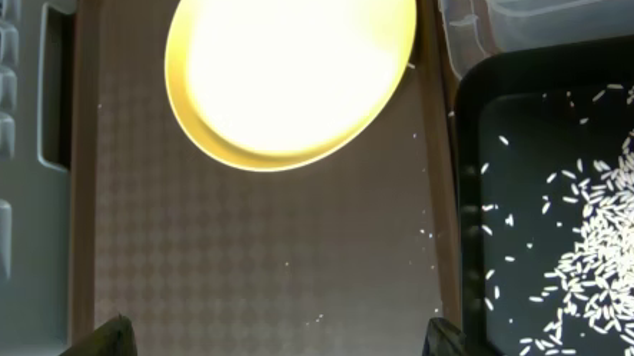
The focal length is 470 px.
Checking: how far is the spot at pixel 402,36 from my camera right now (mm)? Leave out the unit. 288
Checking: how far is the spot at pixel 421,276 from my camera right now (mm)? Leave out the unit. 278
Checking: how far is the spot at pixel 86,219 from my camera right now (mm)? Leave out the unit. 375
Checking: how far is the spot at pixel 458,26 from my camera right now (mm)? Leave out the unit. 288
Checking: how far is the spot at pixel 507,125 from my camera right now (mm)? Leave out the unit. 275
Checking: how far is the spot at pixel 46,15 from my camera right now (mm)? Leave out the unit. 394
